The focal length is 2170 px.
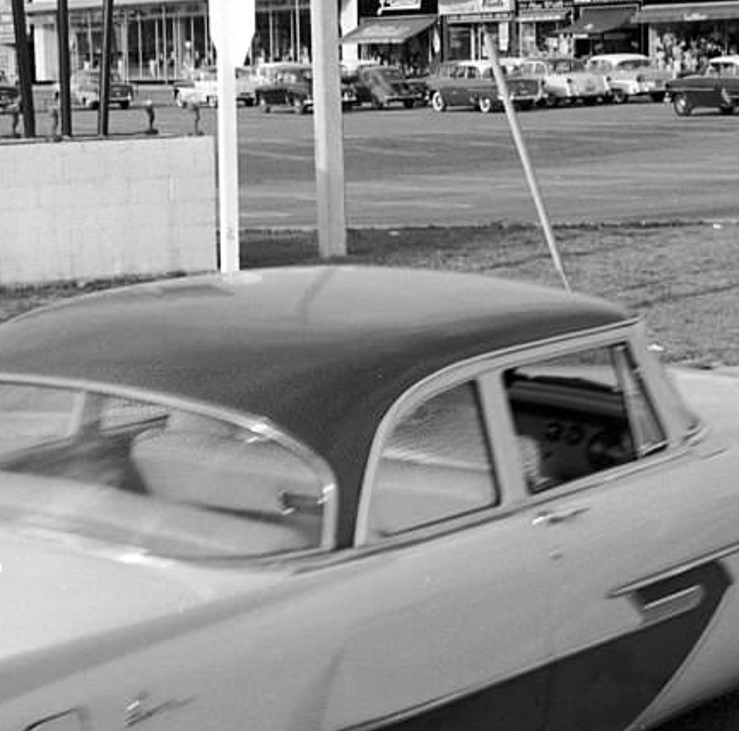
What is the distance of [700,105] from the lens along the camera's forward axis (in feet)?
177

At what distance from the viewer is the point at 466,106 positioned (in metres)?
62.2

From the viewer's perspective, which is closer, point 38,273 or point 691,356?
point 691,356

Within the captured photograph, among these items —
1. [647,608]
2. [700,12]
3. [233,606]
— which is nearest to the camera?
[233,606]

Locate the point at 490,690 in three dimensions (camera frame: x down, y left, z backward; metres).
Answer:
(0.75, -0.28, -5.00)

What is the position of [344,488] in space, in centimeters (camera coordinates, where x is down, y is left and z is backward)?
(28, 6, -485)

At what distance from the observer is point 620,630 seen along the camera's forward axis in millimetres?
5422

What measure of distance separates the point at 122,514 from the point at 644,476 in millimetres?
1531

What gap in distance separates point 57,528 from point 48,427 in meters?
0.41

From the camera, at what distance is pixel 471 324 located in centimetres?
545

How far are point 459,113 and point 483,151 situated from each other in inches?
751

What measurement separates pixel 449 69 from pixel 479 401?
61.3 m

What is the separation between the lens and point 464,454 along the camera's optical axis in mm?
5242

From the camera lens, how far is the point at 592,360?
575 centimetres

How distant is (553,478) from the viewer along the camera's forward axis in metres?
5.47

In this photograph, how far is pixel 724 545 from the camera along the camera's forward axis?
5807 millimetres

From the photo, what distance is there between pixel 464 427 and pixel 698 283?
11986 millimetres

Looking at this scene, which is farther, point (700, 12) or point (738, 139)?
point (700, 12)

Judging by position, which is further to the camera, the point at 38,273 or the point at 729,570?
the point at 38,273

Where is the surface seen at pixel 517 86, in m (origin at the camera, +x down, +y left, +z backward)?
(-7.72, -4.09, -60.63)

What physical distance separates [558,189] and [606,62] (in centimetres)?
3523

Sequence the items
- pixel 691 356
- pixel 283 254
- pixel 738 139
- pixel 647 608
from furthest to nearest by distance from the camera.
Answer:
pixel 738 139 → pixel 283 254 → pixel 691 356 → pixel 647 608

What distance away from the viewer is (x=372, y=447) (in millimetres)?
4928
